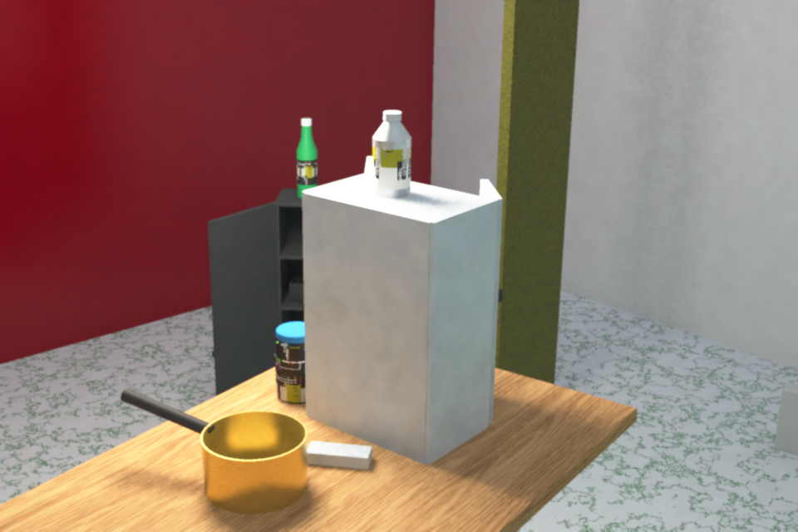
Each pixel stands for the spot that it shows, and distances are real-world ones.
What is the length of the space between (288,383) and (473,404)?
0.360 m

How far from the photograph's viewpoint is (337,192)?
185.0cm

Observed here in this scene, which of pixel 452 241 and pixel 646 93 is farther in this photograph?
pixel 646 93

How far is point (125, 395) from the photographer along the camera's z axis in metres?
1.792

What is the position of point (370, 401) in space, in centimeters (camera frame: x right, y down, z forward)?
(-5.0, 23.7, 186.9)

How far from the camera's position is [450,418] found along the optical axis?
6.054ft

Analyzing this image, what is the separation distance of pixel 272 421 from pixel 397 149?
1.648 feet

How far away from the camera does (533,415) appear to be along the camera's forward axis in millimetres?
2003

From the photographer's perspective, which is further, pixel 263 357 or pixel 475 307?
pixel 263 357

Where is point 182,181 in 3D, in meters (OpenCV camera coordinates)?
(-0.880, -0.343, 4.360)

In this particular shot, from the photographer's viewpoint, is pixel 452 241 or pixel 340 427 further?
pixel 340 427

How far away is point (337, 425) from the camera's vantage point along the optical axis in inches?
76.26

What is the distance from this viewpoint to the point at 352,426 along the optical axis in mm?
1914

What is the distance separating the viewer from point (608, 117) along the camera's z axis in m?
4.464

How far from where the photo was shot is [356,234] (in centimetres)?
179.1

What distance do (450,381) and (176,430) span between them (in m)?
0.510

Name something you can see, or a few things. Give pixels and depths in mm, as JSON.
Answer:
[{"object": "jar", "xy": [290, 362], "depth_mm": 2001}, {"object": "pot", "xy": [244, 442], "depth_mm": 1807}]

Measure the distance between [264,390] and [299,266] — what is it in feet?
4.258
